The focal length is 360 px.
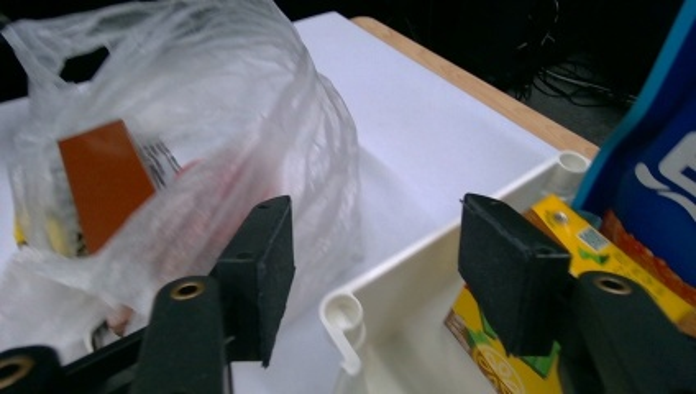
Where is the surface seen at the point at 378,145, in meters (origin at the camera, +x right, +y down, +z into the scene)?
(0.031, -0.052, 0.355)

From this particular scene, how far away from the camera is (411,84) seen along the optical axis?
1.393 feet

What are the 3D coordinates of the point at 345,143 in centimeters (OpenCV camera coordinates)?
(-0.1, -3.2, 20.9)

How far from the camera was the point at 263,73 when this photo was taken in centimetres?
29.5

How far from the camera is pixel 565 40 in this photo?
167.8 centimetres

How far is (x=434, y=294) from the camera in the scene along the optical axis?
0.782 feet

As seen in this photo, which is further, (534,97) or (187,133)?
(534,97)

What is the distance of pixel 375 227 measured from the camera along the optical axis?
28.9 cm

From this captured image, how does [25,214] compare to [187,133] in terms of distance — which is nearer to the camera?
[25,214]

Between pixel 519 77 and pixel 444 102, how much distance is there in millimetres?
1402

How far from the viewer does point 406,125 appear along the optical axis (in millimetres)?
374

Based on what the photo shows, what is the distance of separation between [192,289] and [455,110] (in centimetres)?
37.4

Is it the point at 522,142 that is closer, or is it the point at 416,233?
the point at 416,233

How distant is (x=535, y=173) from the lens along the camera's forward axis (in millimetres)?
214

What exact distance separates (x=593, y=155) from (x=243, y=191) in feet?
1.222

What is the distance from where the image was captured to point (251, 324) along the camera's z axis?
72 mm

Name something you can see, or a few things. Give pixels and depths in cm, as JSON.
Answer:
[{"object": "bag", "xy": [181, 140], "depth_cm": 35.1}, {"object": "yellow carton", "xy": [591, 247], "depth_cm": 14.6}, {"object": "bin", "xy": [411, 288], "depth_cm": 20.5}]

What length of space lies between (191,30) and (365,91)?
20.4 cm
